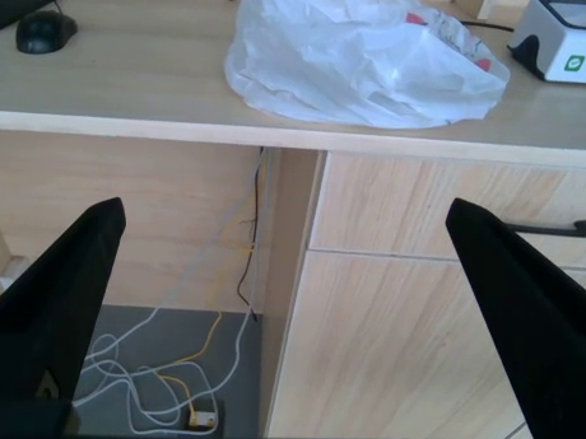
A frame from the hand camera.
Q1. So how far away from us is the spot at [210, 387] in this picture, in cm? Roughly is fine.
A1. roughly 116 cm

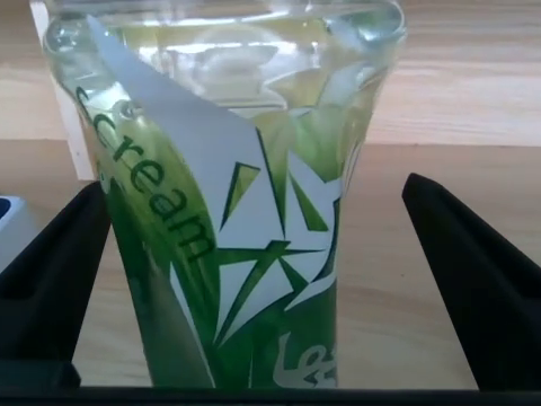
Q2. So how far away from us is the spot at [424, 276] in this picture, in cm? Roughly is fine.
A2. roughly 21 cm

